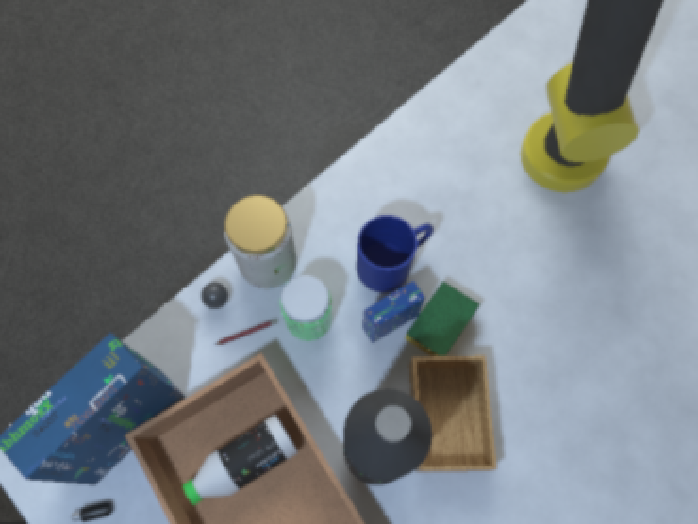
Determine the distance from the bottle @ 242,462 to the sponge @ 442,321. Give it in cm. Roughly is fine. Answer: 33 cm or so.
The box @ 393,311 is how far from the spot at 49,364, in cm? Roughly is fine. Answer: They're about 113 cm apart.
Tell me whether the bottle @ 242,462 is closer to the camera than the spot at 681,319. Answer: yes
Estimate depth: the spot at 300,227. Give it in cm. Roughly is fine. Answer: Around 97 cm.
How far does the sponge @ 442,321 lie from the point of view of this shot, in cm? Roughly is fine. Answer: The camera is 89 cm from the sponge @ 442,321.
